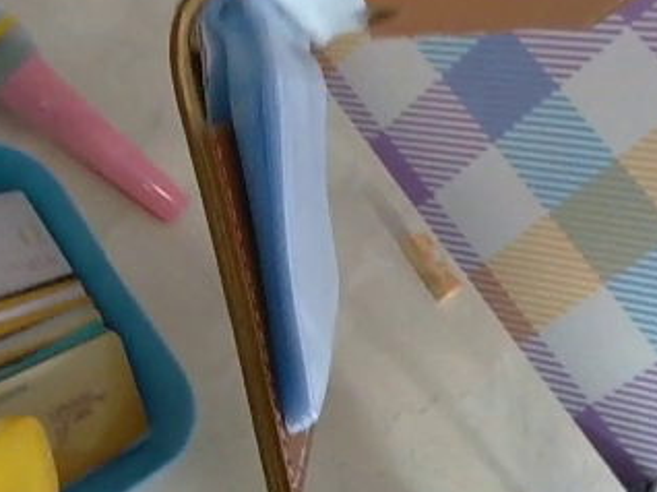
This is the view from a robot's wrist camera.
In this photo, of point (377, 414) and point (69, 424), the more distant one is point (377, 414).
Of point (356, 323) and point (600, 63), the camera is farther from point (600, 63).
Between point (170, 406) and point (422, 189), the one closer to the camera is point (170, 406).
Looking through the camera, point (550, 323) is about 81 centimetres away.
